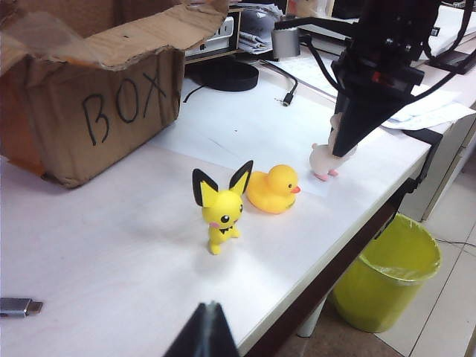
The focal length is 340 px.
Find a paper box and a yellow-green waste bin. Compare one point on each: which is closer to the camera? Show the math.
Paper box: pixel (86, 100), depth ≈ 28.1 cm
Yellow-green waste bin: pixel (382, 280), depth ≈ 79.6 cm
Compare the depths: 28.1 < 79.6
Answer: paper box
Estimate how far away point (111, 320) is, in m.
0.217
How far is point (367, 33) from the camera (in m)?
0.279
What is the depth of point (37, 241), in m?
0.262
